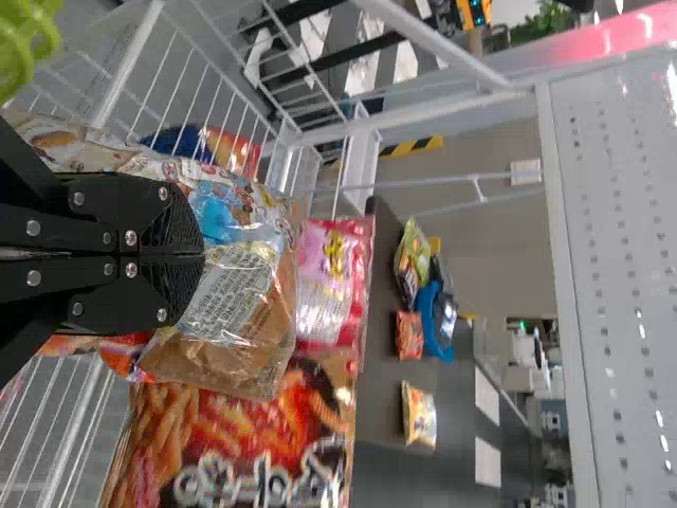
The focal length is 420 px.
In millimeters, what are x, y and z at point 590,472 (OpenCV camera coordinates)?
(182, 163, 304)

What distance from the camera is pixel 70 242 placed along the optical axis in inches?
4.17

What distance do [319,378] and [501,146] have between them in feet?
5.911

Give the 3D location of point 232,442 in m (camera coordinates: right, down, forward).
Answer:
(-0.092, 0.159, 0.344)

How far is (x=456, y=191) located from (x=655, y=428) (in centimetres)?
168.4

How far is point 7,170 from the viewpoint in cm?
9.6

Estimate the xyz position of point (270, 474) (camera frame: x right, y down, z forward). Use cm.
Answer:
(-6.1, 18.6, 34.5)

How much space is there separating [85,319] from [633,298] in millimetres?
392

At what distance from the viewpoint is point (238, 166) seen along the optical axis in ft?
1.810

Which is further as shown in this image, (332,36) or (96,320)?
(332,36)

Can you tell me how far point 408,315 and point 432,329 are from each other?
0.188m

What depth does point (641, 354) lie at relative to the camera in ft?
1.075

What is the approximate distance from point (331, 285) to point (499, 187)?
5.116ft

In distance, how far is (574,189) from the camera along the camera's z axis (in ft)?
1.319

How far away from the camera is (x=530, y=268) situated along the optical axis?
5.867 ft

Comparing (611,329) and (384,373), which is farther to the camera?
(384,373)

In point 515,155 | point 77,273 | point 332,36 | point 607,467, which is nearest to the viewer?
point 77,273

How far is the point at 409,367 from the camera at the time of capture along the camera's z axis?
1461 millimetres

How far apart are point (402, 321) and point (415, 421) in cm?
32.4

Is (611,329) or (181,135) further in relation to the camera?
(181,135)

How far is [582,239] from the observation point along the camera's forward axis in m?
0.381

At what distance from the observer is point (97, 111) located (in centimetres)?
36.6

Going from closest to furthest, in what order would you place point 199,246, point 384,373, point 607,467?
point 199,246 → point 607,467 → point 384,373
